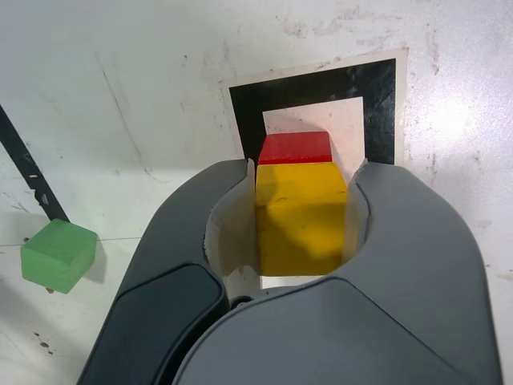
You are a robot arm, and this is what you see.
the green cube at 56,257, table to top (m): 0.040
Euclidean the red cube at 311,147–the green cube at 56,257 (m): 0.221
